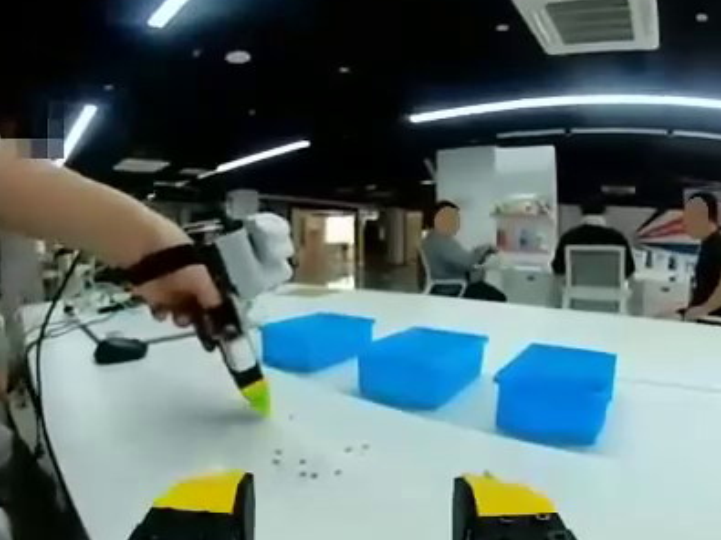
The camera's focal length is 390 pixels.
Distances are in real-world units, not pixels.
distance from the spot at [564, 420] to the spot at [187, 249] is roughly 15 inches
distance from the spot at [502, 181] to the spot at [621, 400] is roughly 160 inches
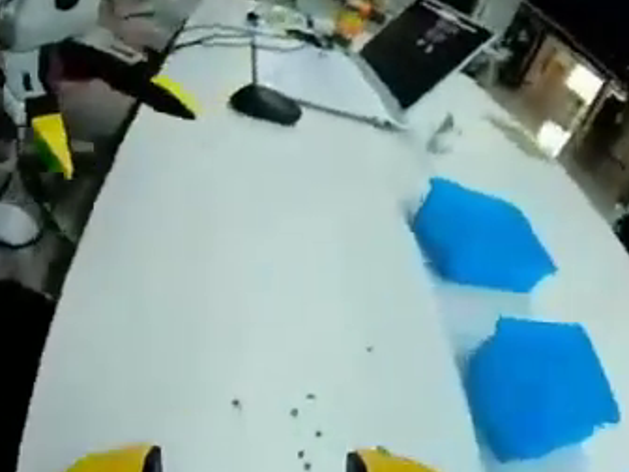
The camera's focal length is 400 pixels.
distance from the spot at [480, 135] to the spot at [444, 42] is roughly 13 inches
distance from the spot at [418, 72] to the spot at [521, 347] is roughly 20 inches
